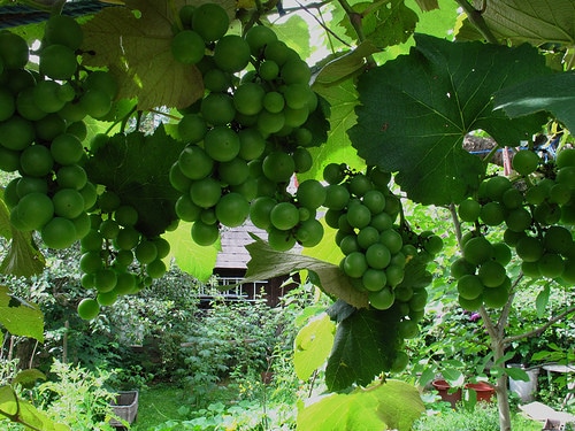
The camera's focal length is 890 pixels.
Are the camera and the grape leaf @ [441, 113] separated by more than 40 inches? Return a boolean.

False

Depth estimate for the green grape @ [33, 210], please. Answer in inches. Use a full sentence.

Judging by eye, the green grape @ [33, 210] is 17.1 inches from the camera.

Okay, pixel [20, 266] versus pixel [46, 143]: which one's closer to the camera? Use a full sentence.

Of pixel [20, 266] and pixel [46, 143], the camera is closer to pixel [46, 143].

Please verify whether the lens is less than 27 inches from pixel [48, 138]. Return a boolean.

True

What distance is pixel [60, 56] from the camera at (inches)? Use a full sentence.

The depth of pixel [60, 56] is 17.6 inches.

